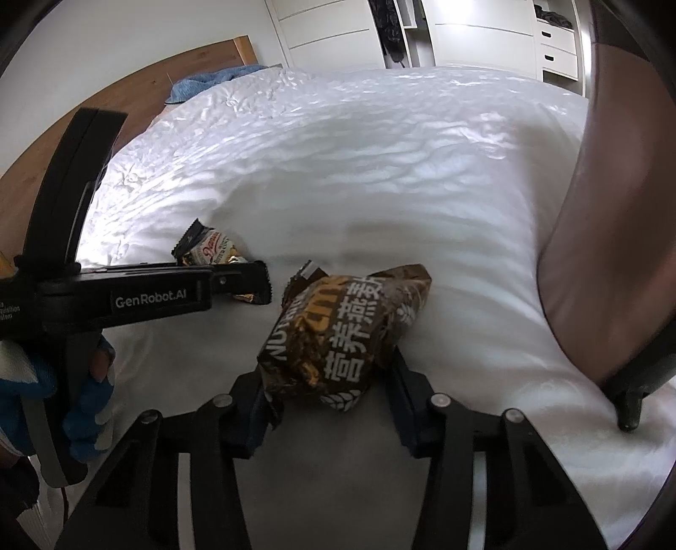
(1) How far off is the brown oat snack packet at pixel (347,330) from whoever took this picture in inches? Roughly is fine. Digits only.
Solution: 3
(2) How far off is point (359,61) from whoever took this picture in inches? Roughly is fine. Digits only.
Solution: 54
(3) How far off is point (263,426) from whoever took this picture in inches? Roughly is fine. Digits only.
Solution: 3
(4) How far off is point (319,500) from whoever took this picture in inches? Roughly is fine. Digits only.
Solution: 3
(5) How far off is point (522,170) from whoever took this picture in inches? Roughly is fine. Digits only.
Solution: 8
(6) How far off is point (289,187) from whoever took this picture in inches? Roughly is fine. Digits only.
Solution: 10
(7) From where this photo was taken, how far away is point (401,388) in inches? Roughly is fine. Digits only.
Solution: 3
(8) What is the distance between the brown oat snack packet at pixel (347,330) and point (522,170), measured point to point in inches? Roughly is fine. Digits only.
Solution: 10
